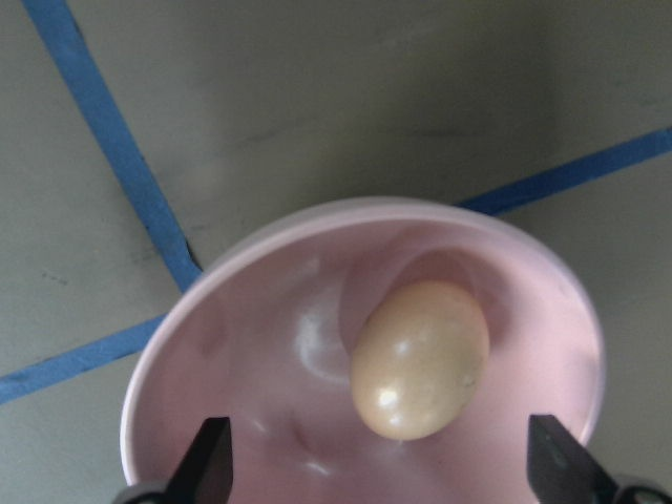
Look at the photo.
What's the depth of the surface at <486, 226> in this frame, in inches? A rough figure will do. About 5 inches.
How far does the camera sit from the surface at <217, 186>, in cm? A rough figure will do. 15 centimetres from the camera.
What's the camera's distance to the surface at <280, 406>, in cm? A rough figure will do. It's about 18 centimetres away.
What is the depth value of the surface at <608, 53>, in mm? That's 161 millimetres.
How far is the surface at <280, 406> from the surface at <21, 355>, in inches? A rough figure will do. I'd say 4 inches.
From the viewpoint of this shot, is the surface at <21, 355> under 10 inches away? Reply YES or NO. YES.
